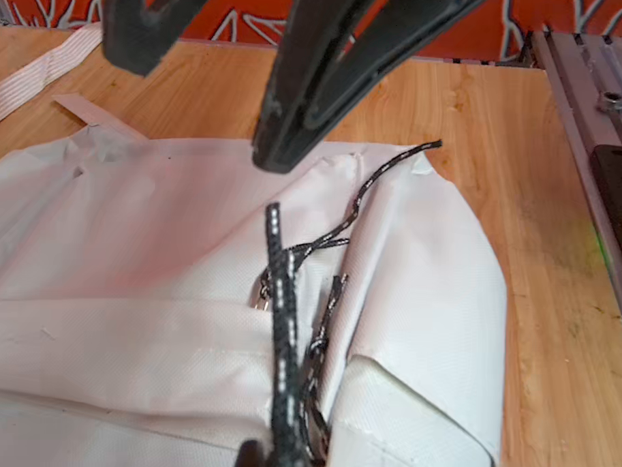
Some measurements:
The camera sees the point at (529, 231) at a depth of 32.9 centimetres.
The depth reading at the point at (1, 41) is 52.3 centimetres.
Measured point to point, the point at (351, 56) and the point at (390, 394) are 10.4 centimetres apart.
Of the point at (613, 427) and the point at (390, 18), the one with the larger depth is the point at (613, 427).
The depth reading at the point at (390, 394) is 15.9 centimetres.
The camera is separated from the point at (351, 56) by 10.5 centimetres.
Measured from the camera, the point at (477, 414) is 17.1 centimetres away.
